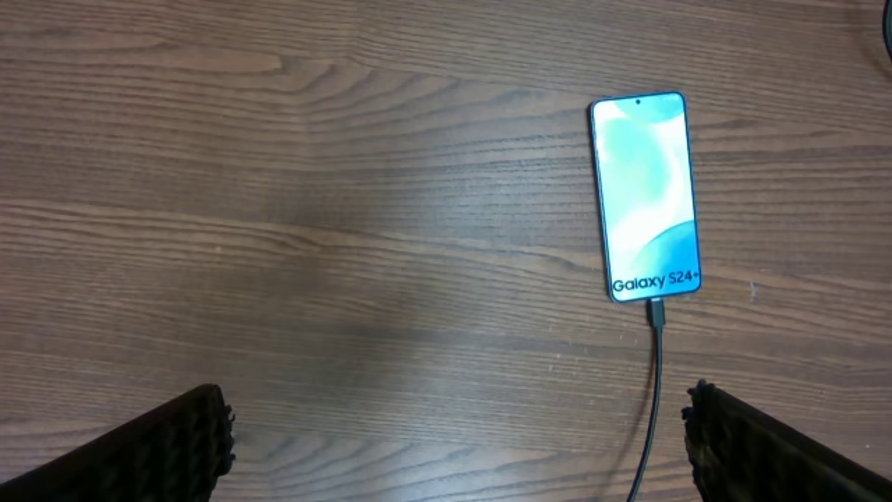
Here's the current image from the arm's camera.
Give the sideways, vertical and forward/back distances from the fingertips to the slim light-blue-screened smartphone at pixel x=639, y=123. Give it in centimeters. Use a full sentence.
That's 14.7 cm to the right, 0.9 cm up and 28.2 cm forward.
